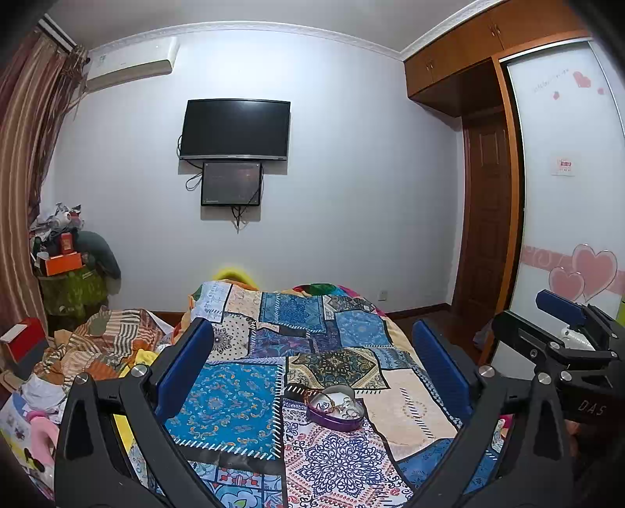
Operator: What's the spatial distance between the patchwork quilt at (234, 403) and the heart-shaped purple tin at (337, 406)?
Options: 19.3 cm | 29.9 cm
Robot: 19.3 cm
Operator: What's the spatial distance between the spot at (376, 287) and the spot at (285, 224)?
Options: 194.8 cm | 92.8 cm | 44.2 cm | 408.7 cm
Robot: 92.8 cm
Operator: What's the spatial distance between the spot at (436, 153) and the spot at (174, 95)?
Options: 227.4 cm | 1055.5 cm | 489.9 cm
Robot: 227.4 cm
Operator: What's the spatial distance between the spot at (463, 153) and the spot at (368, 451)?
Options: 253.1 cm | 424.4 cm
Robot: 253.1 cm
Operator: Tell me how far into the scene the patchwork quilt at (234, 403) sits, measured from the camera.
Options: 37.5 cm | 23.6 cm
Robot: 37.5 cm
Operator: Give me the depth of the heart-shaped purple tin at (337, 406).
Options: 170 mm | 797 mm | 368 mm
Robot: 368 mm
